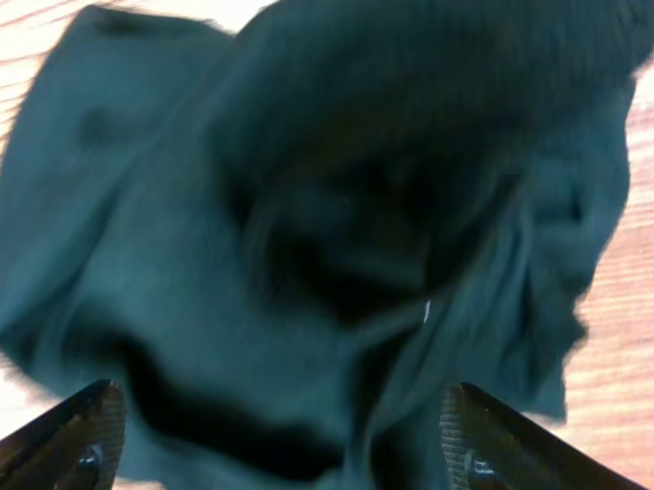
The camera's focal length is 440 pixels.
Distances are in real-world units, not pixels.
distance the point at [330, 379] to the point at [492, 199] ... 10.1 cm
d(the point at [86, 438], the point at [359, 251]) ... 12.6 cm
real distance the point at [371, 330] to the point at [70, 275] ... 14.2 cm
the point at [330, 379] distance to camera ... 19.9 cm
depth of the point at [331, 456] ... 21.2 cm
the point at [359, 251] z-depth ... 18.3 cm
